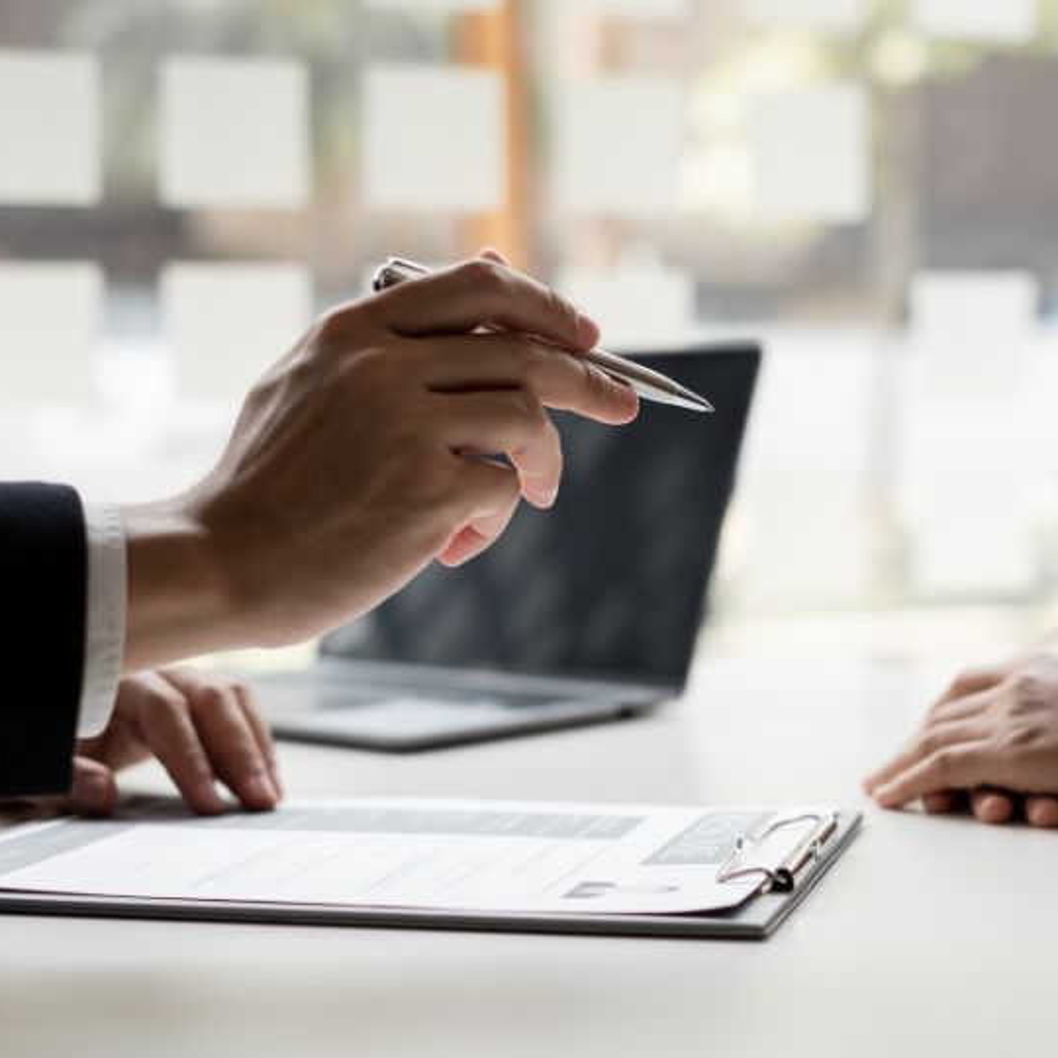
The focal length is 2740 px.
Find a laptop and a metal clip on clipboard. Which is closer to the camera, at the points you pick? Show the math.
Laptop: pixel (551, 590), depth ≈ 130.8 cm
Metal clip on clipboard: pixel (790, 861), depth ≈ 81.9 cm
Compare the depths: 81.9 < 130.8
Closer: metal clip on clipboard
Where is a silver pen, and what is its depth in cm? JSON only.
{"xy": [596, 355], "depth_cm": 88.7}
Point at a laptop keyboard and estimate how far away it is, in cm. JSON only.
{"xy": [428, 694], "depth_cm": 126.4}
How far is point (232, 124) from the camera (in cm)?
168.8
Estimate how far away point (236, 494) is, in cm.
84.3
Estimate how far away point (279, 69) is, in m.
1.69
